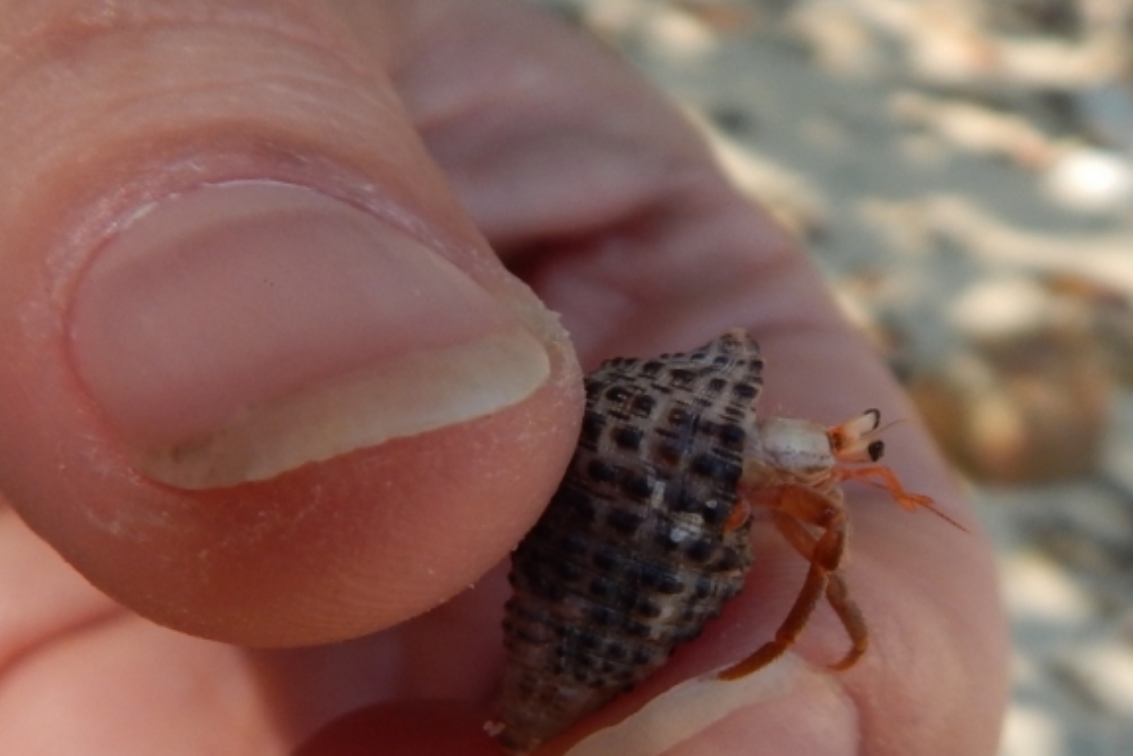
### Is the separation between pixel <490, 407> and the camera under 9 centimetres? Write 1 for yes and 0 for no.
1

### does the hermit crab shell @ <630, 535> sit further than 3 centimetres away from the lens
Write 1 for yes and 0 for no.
1

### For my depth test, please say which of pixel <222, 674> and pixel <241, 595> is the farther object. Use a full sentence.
Between pixel <222, 674> and pixel <241, 595>, the more distant from the lens is pixel <222, 674>.

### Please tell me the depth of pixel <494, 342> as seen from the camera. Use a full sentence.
Pixel <494, 342> sits 4.9 centimetres from the camera.

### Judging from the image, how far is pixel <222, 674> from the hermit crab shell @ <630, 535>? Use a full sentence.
The segment joining pixel <222, 674> and the hermit crab shell @ <630, 535> has a length of 2.9 centimetres.

